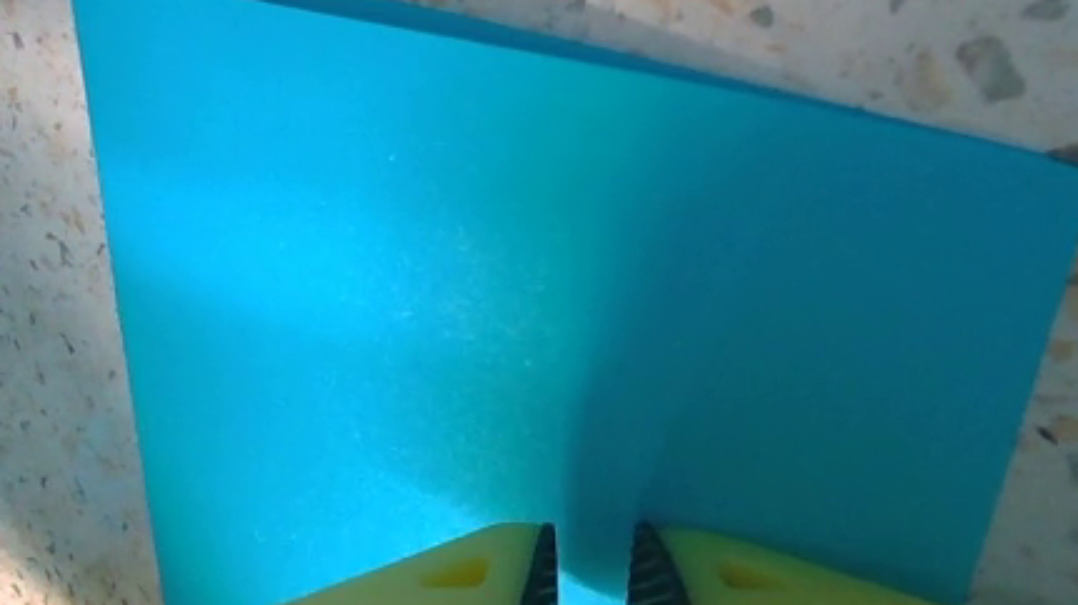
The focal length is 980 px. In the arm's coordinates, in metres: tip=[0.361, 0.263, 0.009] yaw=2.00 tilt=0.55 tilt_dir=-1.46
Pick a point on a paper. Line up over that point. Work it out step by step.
Paper: at (536, 276)
Going straight down, the gripper lands at: (603, 571)
Offset right in the image ~ -0.005 m
Offset up in the image ~ 0.030 m
Image right, in the arm's axes = (cos(yaw), sin(yaw)) = (cos(2.00), sin(2.00)) = (-0.416, 0.909)
Image up, in the arm's axes = (-sin(yaw), cos(yaw)) = (-0.909, -0.416)
Move = offset right * image right + offset up * image up = -0.005 * (-0.416, 0.909) + 0.030 * (-0.909, -0.416) = (-0.025, -0.017) m
New position = tip + move = (0.361, 0.263) + (-0.025, -0.017) = (0.336, 0.246) m
Length of the move = sqrt((-0.025)**2 + (-0.017)**2) = 0.030 m
Lined up already (within 0.02 m)? 0.030 >= 0.02, so no
